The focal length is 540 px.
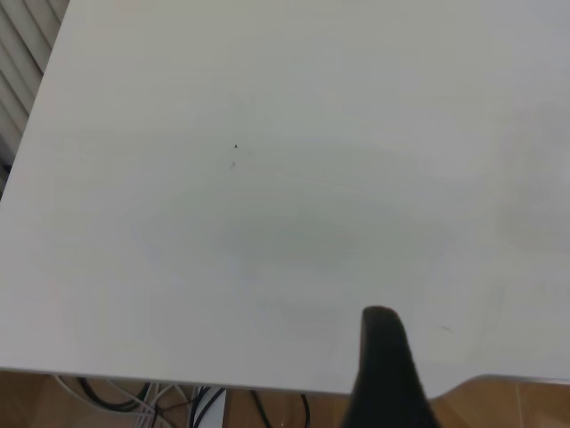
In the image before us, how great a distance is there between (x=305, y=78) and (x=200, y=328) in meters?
0.29

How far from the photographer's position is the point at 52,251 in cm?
50.9

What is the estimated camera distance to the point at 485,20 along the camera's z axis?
634 millimetres

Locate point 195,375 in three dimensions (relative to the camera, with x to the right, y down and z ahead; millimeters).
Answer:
(-80, 130, 459)

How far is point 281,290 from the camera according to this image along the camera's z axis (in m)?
0.49

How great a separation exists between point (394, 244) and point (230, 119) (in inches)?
8.51

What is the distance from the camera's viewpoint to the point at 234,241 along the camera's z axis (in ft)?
1.68

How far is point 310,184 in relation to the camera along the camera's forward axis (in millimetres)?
540

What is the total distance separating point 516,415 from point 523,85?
113.6 centimetres

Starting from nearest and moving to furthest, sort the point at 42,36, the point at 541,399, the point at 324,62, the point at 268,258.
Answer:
the point at 268,258, the point at 324,62, the point at 42,36, the point at 541,399

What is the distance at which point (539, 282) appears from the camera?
0.49 meters

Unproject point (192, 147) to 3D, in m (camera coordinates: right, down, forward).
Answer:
(-0.101, -0.075, 0.560)

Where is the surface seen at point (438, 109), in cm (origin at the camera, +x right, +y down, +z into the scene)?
(15.6, -11.8, 57.9)

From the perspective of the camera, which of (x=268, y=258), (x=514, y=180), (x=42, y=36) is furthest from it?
(x=42, y=36)

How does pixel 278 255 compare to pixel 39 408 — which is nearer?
pixel 278 255

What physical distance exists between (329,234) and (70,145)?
280 mm

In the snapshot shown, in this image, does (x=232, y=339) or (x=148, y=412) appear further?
(x=148, y=412)

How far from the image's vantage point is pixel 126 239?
514 millimetres

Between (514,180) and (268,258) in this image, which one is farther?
(514,180)

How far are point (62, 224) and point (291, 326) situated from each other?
23.9 cm

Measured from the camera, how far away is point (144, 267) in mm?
501

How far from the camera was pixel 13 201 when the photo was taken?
1.747 feet

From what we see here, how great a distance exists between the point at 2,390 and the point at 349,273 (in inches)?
57.12
